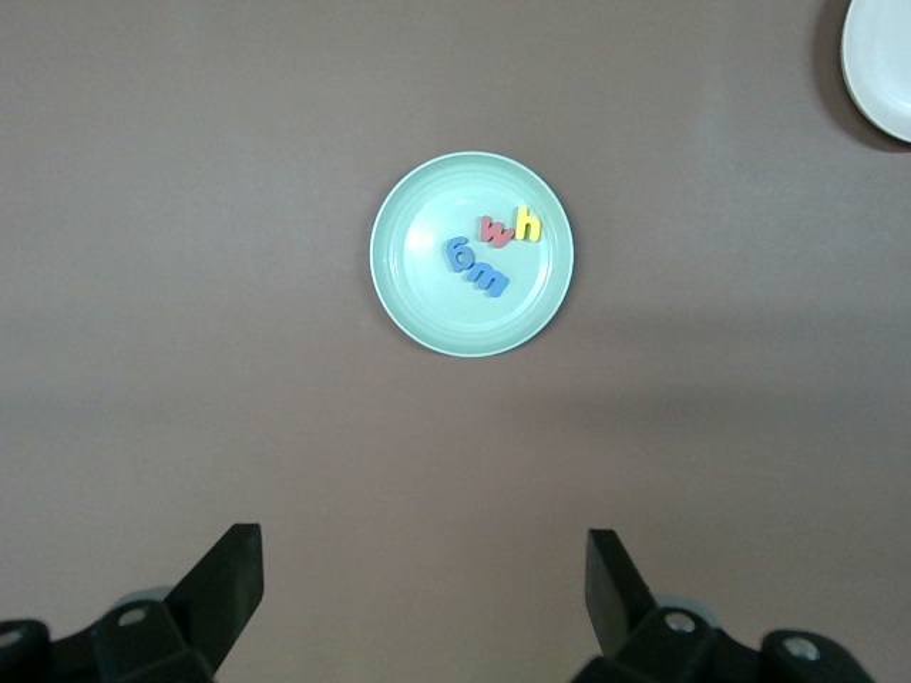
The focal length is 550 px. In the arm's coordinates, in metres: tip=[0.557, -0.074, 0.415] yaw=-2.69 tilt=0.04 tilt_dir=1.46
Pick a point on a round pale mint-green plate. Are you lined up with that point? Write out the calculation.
Round pale mint-green plate: pixel (413, 290)
Where the gripper would land: (458, 359)
Offset right in the image ≈ -0.045 m
Offset up in the image ≈ 0.073 m
Image right, in the arm's axes = (cos(yaw), sin(yaw)) = (cos(-2.69), sin(-2.69)) = (-0.900, -0.436)
Image up, in the arm's axes = (-sin(yaw), cos(yaw)) = (0.436, -0.900)
Move = offset right · image right + offset up · image up = -0.045 · (-0.900, -0.436) + 0.073 · (0.436, -0.900) = (0.072, -0.046) m
Goal = tip + move = (0.557, -0.074) + (0.072, -0.046) = (0.629, -0.120) m
Length of the move = √(0.072² + (-0.046)²) = 0.085 m
Lined up (within 0.02 m)? 0.085 ≥ 0.02, so no
